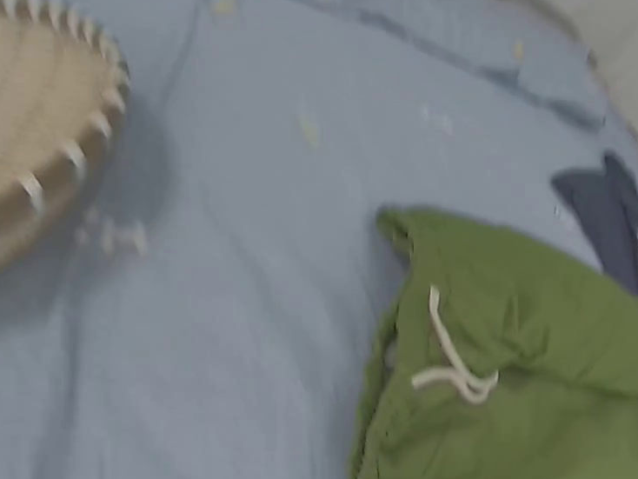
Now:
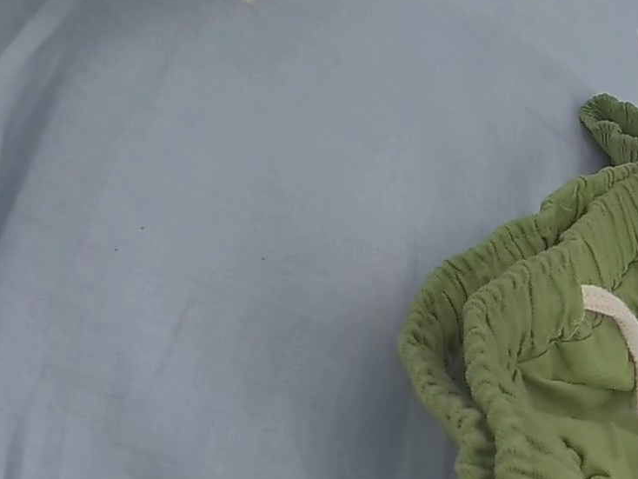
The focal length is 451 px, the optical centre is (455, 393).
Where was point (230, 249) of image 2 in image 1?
[170, 365]
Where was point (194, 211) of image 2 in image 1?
[151, 354]
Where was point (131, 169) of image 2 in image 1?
[121, 345]
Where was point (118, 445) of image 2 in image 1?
[143, 452]
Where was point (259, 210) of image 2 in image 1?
[178, 345]
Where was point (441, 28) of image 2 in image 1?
[248, 209]
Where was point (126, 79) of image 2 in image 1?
[105, 308]
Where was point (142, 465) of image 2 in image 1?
[154, 458]
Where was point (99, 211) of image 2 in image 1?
[113, 365]
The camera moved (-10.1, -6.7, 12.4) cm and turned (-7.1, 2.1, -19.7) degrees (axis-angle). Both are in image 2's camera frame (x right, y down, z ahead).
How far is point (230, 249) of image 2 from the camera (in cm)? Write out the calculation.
In image 1: (170, 365)
Lens distortion: too large to triangulate
Depth ≈ 10.7 cm
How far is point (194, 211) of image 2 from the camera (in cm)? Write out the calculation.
In image 1: (151, 354)
Lens distortion: too large to triangulate
Depth ≈ 10.0 cm
